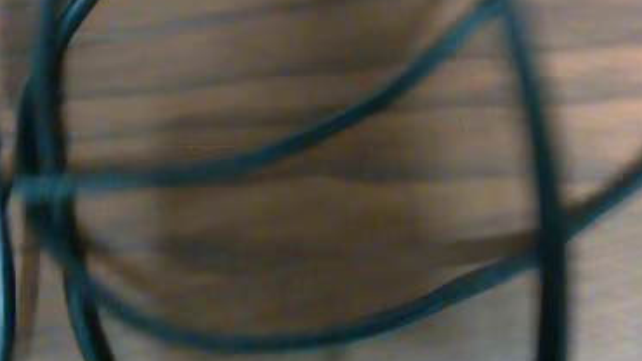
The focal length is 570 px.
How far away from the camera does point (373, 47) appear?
14.2 centimetres

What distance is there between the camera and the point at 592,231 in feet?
0.449

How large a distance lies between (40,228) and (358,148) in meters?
0.078

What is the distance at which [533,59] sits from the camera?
0.142 meters

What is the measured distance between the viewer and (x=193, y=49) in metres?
0.142

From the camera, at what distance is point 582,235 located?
0.137 meters

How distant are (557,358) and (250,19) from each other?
113 millimetres

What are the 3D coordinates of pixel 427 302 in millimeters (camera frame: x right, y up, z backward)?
(26, -30, -135)

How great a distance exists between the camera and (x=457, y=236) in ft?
0.448

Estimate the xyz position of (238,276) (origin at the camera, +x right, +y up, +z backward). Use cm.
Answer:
(-2.0, -2.3, -13.5)

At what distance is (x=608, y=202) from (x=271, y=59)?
9.1 cm

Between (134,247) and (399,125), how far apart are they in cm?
7.1

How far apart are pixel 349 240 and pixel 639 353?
7.8 centimetres

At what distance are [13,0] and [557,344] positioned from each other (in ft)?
0.517

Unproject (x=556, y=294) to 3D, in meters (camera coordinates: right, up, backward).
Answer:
(0.058, -0.028, -0.135)

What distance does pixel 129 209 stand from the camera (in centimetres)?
13.7

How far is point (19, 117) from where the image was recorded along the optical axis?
0.459ft

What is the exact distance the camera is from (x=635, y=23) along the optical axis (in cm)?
14.3
